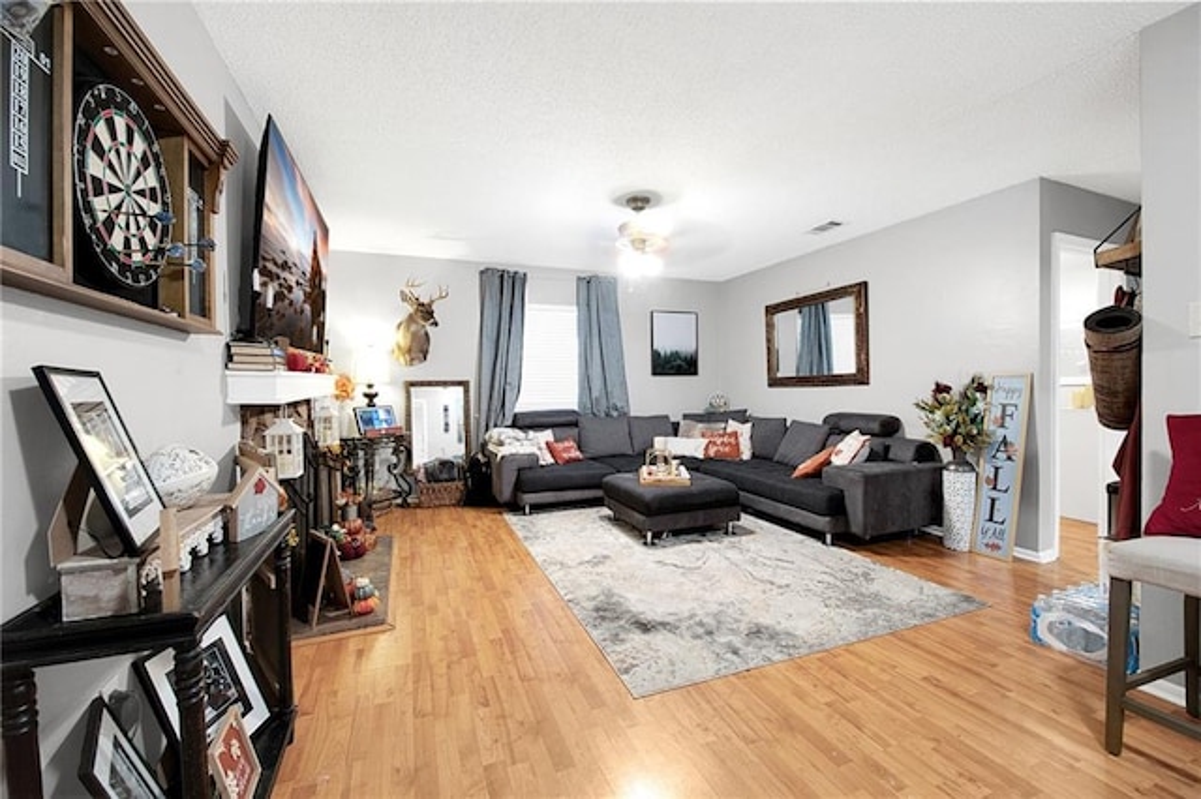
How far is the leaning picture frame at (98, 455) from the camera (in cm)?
102.1
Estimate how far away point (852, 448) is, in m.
4.352
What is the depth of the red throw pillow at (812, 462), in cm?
443.9
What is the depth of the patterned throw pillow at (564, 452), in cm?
550.4
